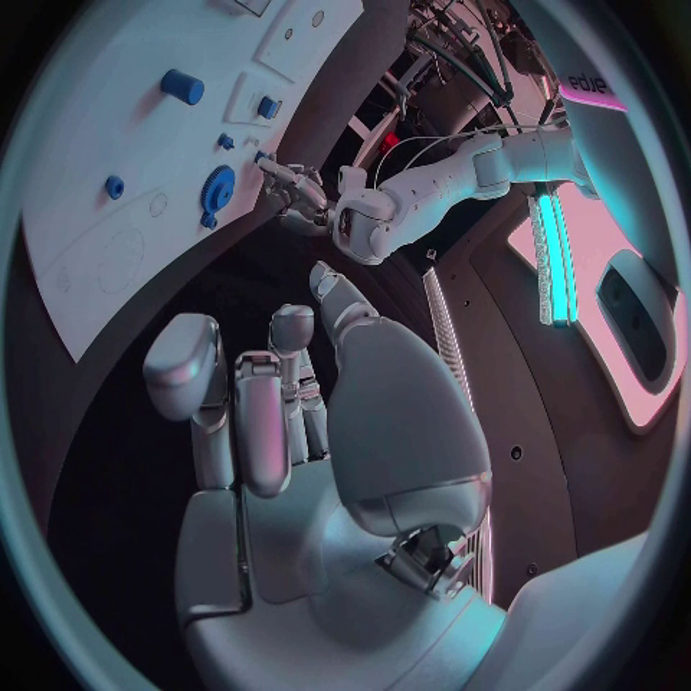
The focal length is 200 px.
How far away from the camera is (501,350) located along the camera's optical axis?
4.239 ft

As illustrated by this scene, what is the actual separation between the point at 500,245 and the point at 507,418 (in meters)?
1.725

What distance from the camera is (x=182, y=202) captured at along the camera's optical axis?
165 mm

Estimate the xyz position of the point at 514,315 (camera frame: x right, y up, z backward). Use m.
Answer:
(1.531, 0.207, -1.291)

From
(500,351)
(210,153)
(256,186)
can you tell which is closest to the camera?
(210,153)

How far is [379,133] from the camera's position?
1.134m

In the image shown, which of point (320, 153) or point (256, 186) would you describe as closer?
point (256, 186)

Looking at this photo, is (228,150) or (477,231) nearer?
(228,150)

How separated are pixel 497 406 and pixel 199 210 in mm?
1727

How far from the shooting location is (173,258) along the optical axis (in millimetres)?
208

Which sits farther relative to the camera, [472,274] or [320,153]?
[472,274]

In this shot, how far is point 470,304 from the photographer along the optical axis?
184.5cm

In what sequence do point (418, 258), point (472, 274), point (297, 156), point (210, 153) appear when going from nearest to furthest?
point (210, 153), point (297, 156), point (472, 274), point (418, 258)

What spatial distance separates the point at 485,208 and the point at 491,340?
2.062m

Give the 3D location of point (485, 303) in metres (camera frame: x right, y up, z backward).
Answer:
(1.500, 0.350, -1.655)

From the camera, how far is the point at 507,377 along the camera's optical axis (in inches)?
45.53

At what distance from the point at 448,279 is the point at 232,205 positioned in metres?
2.743

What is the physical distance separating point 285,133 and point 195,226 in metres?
0.223

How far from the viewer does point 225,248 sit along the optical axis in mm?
373

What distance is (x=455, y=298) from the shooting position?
6.855ft

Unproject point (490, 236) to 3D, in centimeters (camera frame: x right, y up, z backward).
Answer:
(198.4, 115.0, -196.5)

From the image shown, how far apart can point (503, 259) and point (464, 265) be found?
59.9cm

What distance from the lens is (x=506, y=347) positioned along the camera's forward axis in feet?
4.155
